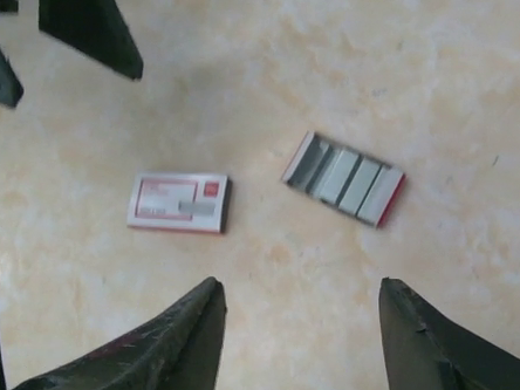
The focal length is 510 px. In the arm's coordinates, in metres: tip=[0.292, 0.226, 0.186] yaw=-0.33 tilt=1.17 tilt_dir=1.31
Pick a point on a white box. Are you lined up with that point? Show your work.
White box: at (177, 199)
Going straight down, the gripper lands at: (352, 336)
Offset right in the image: about -0.116 m
Offset up in the image: about 0.090 m
Image right, in the arm's axes = (cos(yaw), sin(yaw)) = (cos(-0.33), sin(-0.33)) = (0.946, -0.324)
Image up, in the arm's axes = (-sin(yaw), cos(yaw)) = (0.324, 0.946)
Move = offset right * image right + offset up * image up = -0.116 * (0.946, -0.324) + 0.090 * (0.324, 0.946) = (-0.081, 0.123) m
Goal = tip + move = (0.292, 0.226) + (-0.081, 0.123) = (0.211, 0.349) m
Distance to move = sqrt((-0.081)^2 + 0.123^2) = 0.147 m
Lined up (within 0.02 m)? 0.147 >= 0.02, so no
